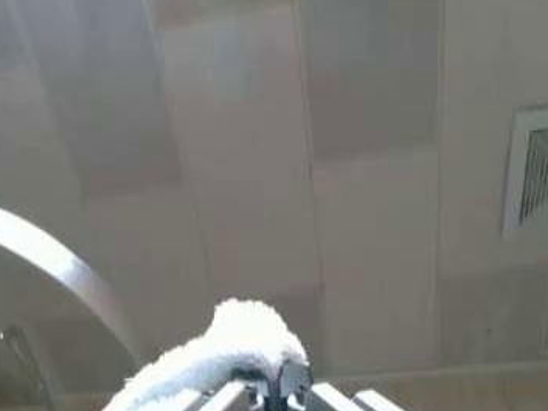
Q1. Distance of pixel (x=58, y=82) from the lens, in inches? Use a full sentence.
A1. Pixel (x=58, y=82) is at a depth of 30.6in.

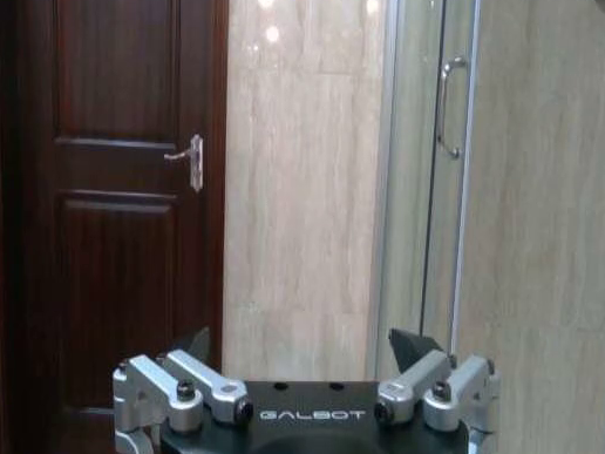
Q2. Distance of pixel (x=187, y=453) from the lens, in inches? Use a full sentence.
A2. Pixel (x=187, y=453) is at a depth of 4.5in.

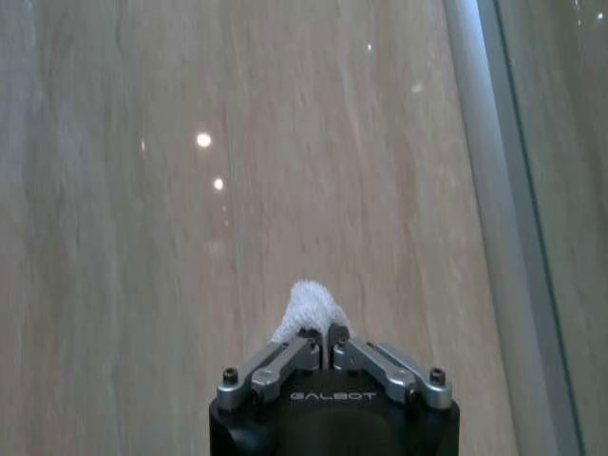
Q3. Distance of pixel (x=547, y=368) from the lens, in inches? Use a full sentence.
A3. Pixel (x=547, y=368) is at a depth of 10.7in.

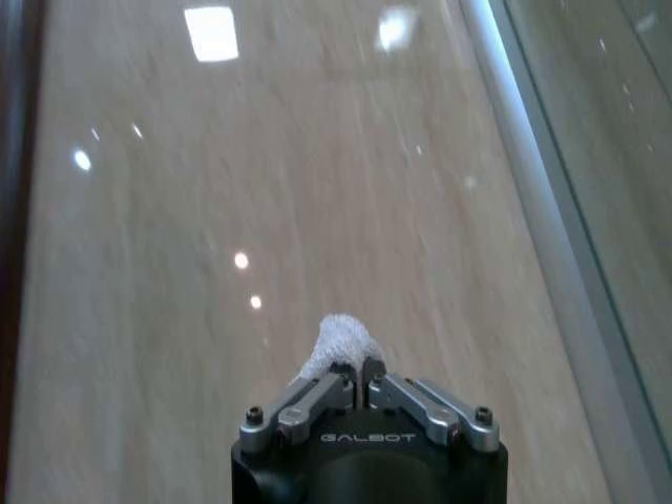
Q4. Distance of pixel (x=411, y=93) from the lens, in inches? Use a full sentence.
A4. Pixel (x=411, y=93) is at a depth of 16.1in.

